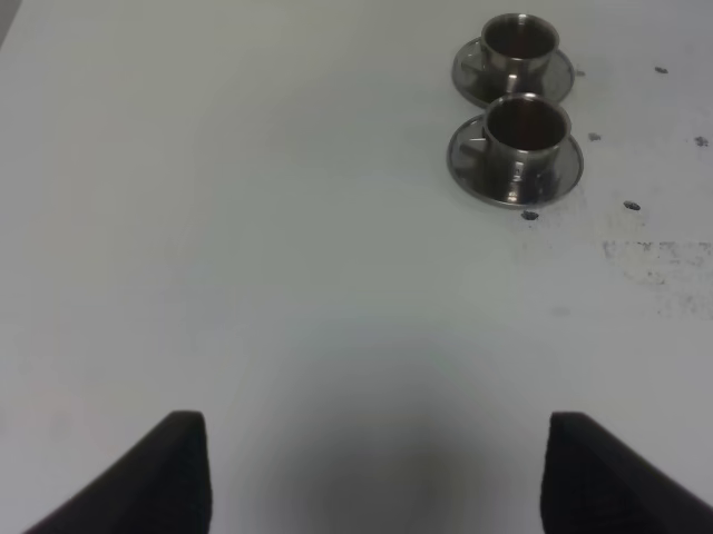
Operator: Depth comparison between the point at (404, 446) and the point at (594, 155): which is farther?
Robot: The point at (594, 155)
Operator: Depth estimate for the point at (543, 145), please.
Robot: 45.7 cm
Operator: What distance is there between the point at (126, 274) and the point at (404, 446)?
Robot: 20.4 cm
Operator: Work out how far the point at (531, 131) is from the camera's viewpoint.
Robot: 46.4 cm
Operator: What is the distance between the camera and the point at (126, 274)?
Robot: 42.5 cm
Operator: How far is the point at (440, 249) from where the picture was taken?
Robot: 43.7 cm
